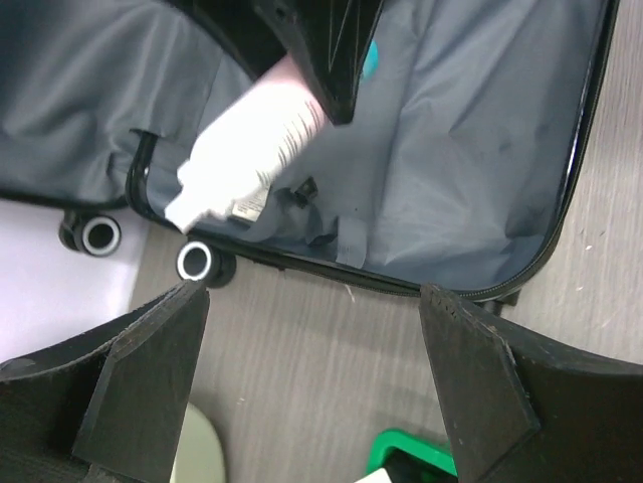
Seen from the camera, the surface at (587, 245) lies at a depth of 320 mm.
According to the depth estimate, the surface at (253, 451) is 421 mm from the camera.
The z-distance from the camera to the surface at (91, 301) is 536 mm.
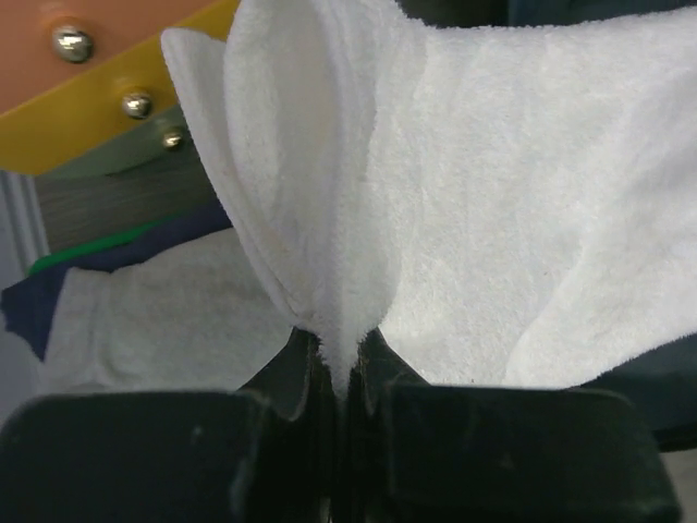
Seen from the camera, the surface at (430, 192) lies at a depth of 214 mm.
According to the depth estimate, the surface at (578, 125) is 242 mm from the camera.
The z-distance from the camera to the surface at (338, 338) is 109 mm.
